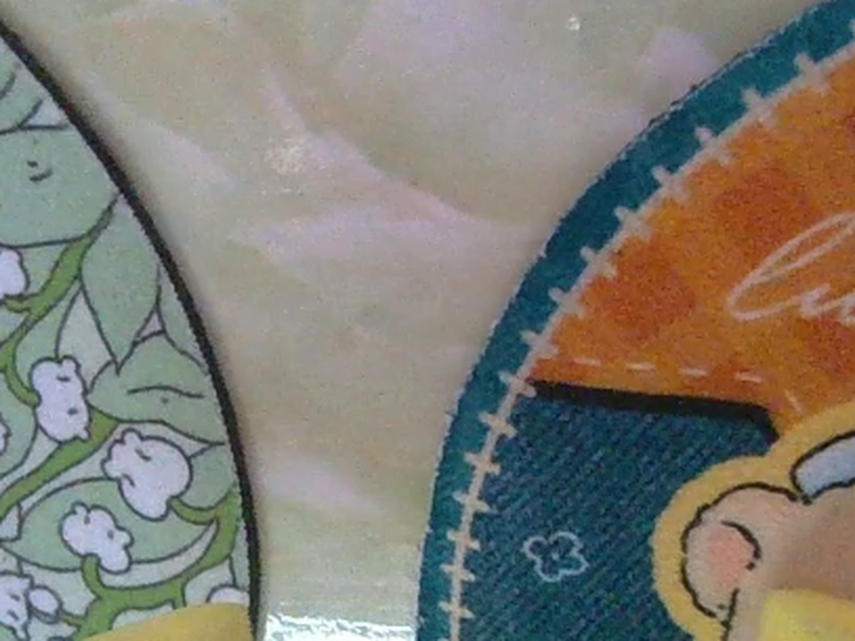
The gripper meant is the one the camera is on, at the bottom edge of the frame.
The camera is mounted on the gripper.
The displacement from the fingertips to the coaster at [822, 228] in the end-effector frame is 1.2 inches right, 1.8 inches up and 0.3 inches forward.
